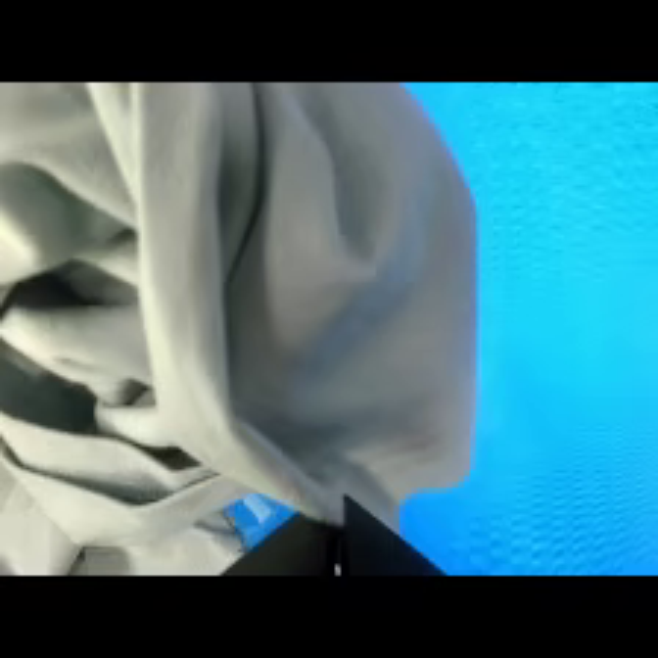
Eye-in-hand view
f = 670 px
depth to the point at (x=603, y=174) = 15.4 centimeters
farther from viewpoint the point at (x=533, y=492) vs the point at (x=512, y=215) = the point at (x=533, y=492)
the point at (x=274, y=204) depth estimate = 13.6 centimeters
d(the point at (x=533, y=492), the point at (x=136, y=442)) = 11.1 centimeters
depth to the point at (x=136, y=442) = 17.7 centimeters
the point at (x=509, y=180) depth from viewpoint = 16.2 centimeters
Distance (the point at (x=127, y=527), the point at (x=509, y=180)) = 13.4 centimeters
